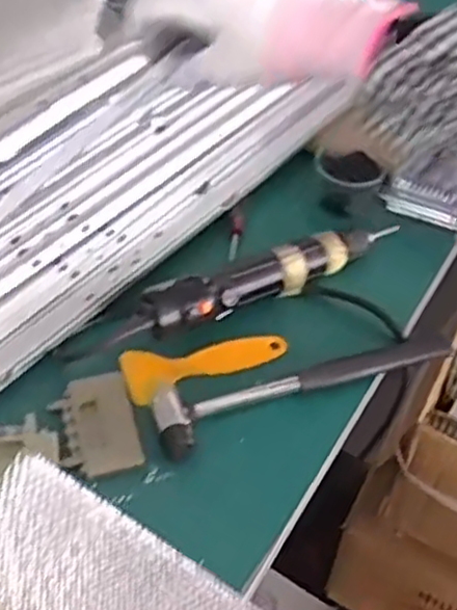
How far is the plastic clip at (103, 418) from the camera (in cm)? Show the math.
Edges: (83, 378), (107, 476)
Real size parallel to the image plane: about 7.5 cm
Apparent size = sqrt((107 - 83)^2 + (476 - 378)^2) = 101 px
Focal length: about 770 px
Distance from the camera = focal length * real size / apparent size = 770 * 7.5 / 101 = 57.2 cm
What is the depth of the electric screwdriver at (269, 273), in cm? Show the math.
Edges: (138, 312), (400, 227)
Real size parallel to the image plane: about 22.9 cm
Apparent size = sqrt((400 - 138)^2 + (312 - 227)^2) = 275 px
Distance from the camera = focal length * real size / apparent size = 770 * 22.9 / 275 = 64.1 cm
